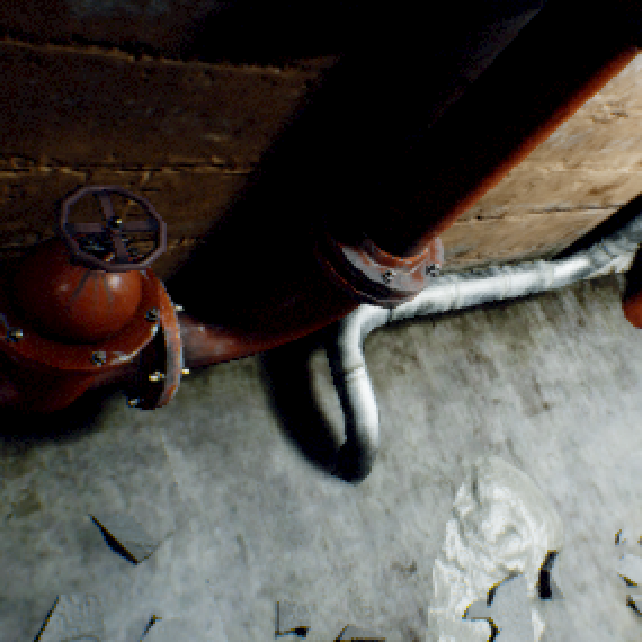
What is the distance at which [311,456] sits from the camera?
98.9 inches

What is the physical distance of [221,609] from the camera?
2.17m

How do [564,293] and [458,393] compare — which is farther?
[564,293]

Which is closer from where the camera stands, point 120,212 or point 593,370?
point 120,212

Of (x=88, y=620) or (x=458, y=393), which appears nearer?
(x=88, y=620)

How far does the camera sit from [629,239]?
305 cm

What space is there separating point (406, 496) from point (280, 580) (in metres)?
0.56

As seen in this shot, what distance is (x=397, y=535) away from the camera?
99.4 inches

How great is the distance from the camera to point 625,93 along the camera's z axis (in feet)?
6.58

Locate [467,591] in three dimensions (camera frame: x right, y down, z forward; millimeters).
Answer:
(529, 927, 2517)

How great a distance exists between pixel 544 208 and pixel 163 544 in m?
1.75

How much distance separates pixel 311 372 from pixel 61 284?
1.21 metres

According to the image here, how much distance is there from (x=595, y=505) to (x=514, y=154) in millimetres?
1987

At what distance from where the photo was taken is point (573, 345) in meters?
3.45

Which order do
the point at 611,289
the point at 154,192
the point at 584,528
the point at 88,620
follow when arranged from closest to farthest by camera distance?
the point at 154,192 → the point at 88,620 → the point at 584,528 → the point at 611,289

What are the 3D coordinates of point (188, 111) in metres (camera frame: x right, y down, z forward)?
(-0.24, -0.41, 1.42)

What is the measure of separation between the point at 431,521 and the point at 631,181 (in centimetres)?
158

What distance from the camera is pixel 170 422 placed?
7.70ft

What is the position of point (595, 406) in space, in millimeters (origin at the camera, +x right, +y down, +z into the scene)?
(1338, 408, 3324)

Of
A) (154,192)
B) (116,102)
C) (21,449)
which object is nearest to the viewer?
(116,102)

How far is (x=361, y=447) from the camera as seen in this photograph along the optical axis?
2416mm

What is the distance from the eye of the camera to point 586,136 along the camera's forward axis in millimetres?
2196

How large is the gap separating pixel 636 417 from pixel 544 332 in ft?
2.15
